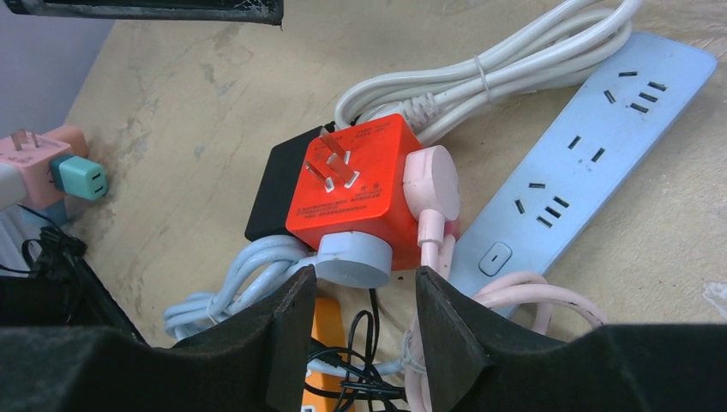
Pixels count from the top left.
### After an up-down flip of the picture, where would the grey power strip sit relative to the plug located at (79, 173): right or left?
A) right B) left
A) right

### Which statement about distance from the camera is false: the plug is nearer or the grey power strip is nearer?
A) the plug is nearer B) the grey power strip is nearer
A) the plug is nearer

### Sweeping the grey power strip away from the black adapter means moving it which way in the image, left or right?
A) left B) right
B) right

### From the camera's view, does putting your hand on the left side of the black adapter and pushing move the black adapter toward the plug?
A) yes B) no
B) no

